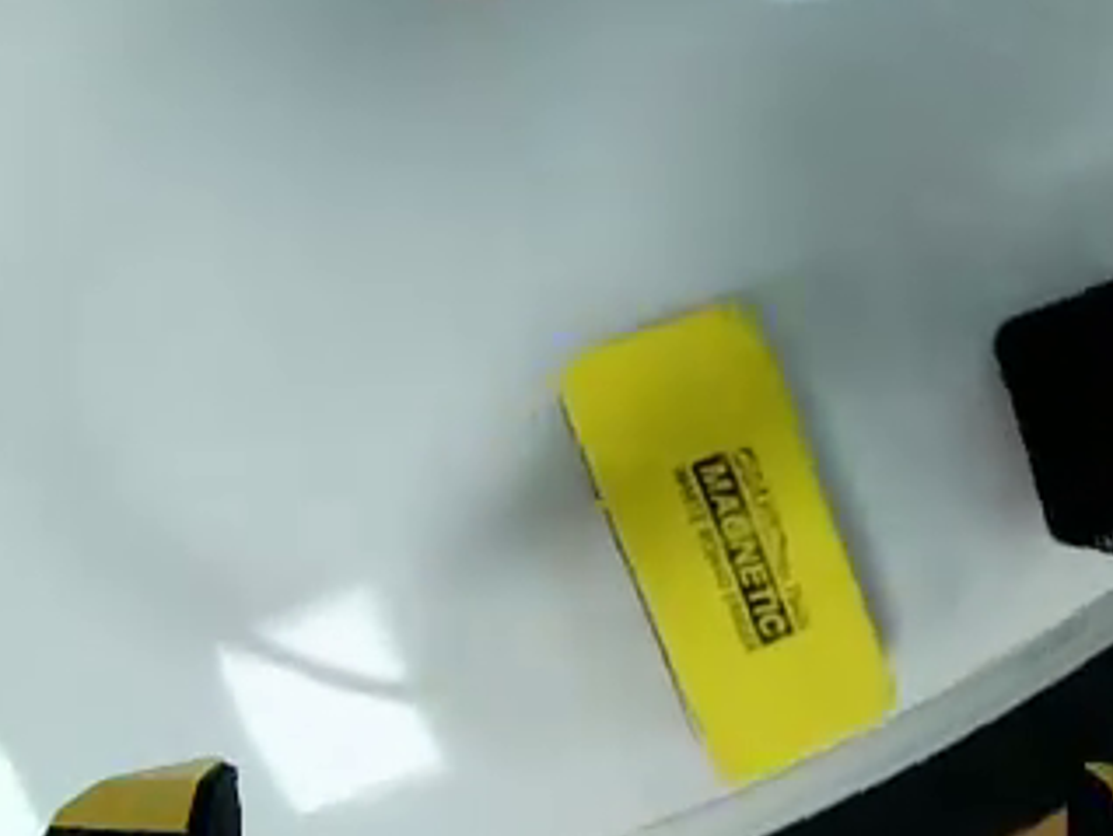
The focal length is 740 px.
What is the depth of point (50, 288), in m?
0.171
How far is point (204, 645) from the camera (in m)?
0.178
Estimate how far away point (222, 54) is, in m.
0.178
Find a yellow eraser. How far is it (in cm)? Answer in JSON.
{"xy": [680, 407], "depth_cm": 16.6}
